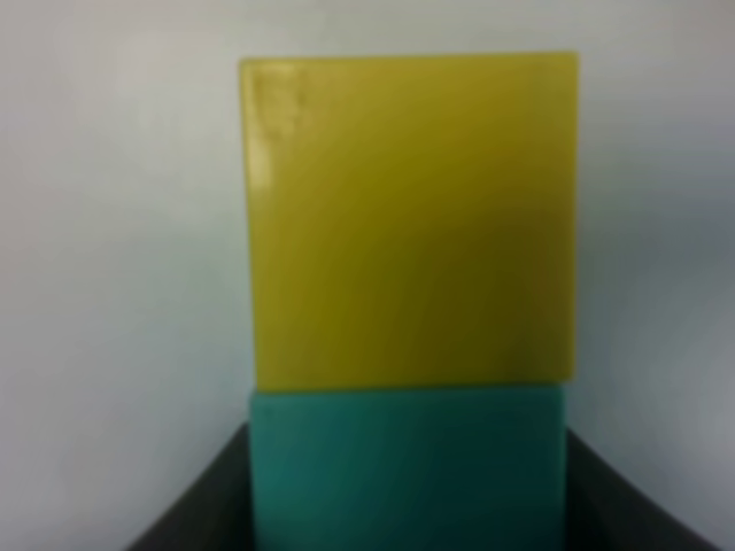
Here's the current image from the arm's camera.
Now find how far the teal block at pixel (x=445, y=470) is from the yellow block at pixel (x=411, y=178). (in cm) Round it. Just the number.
4
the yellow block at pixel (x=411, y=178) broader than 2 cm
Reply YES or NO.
YES.
